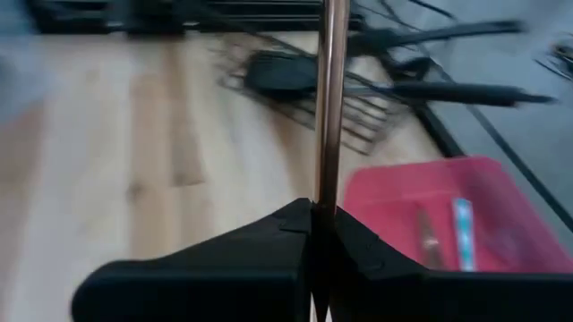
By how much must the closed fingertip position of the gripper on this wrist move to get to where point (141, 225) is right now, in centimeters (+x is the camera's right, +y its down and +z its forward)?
(-15.5, 4.4, 17.8)

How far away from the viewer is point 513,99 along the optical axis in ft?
0.75

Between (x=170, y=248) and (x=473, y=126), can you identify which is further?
(x=473, y=126)

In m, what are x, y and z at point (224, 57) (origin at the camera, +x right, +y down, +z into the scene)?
(-0.097, -0.165, 0.456)

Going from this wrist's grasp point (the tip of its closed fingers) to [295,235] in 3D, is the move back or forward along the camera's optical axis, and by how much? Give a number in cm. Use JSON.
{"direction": "back", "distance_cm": 4.0}

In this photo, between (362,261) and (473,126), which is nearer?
(362,261)

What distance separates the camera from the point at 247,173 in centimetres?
34.1

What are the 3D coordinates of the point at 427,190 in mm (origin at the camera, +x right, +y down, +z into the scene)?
(171, 33, 351)

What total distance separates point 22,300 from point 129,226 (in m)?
0.09

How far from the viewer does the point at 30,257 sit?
0.26 m

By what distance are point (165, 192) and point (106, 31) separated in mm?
303

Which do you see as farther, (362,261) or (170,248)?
(170,248)

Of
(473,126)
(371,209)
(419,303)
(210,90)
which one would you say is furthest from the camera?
(473,126)

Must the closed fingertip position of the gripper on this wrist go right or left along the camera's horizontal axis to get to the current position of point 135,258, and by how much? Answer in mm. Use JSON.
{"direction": "left", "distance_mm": 151}

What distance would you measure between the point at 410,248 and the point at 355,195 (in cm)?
8.5

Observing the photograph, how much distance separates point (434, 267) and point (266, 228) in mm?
301

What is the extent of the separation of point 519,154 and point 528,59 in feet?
4.07

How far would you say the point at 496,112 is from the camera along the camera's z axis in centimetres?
195.8

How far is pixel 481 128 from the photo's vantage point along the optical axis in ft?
6.02

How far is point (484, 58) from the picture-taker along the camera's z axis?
7.662ft

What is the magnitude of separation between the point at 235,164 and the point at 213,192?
0.05 m

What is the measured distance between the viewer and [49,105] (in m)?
0.35

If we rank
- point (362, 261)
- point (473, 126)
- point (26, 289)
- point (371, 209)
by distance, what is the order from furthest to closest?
point (473, 126)
point (371, 209)
point (26, 289)
point (362, 261)

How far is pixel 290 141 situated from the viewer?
380mm

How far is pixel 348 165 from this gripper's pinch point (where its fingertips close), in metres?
0.27

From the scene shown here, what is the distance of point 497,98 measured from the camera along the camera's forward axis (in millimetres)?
234

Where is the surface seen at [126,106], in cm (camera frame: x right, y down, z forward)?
(-20.4, -7.1, 36.9)
